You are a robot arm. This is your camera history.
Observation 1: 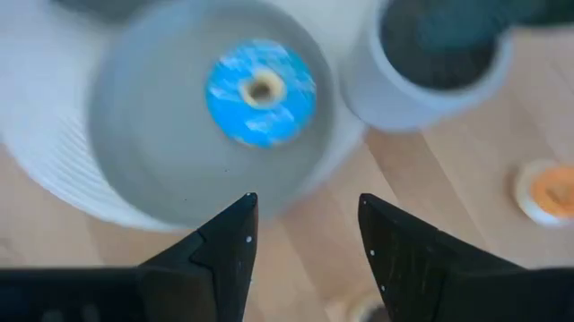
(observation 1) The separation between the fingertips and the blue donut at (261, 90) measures 13.4 cm.
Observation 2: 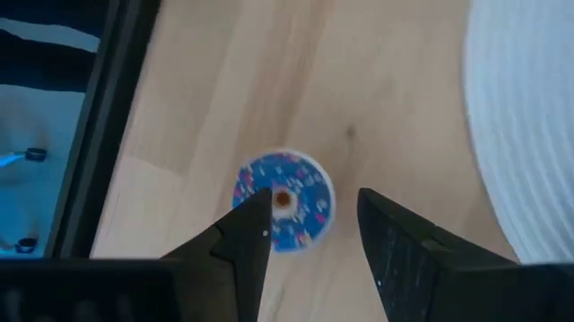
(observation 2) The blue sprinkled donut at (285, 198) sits 1.3 cm from the gripper's fingertips.
